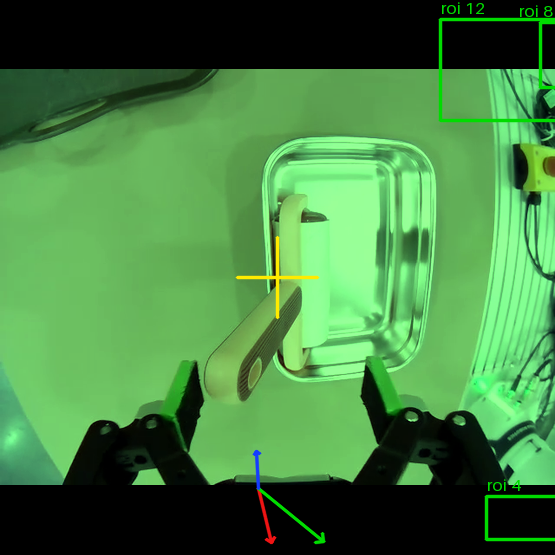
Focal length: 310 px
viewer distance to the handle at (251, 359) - 135 millimetres
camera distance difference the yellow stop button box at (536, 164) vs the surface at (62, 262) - 93 millimetres
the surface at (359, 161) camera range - 246 millimetres
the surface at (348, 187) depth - 257 millimetres
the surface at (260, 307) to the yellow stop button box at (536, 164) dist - 498 millimetres
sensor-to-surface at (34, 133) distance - 189 millimetres
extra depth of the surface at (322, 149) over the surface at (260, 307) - 55 millimetres
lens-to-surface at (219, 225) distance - 260 millimetres
